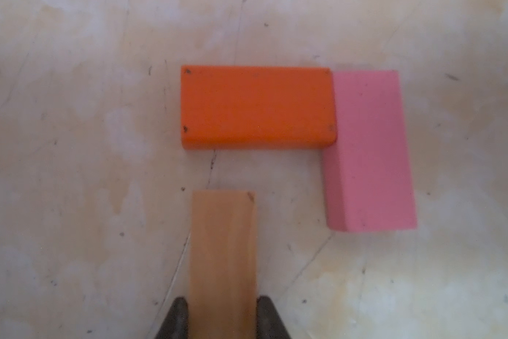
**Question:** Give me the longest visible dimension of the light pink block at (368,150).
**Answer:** 6.0 cm

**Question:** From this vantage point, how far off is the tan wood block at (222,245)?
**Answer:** 9.0 cm

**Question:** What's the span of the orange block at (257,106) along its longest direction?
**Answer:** 6.0 cm

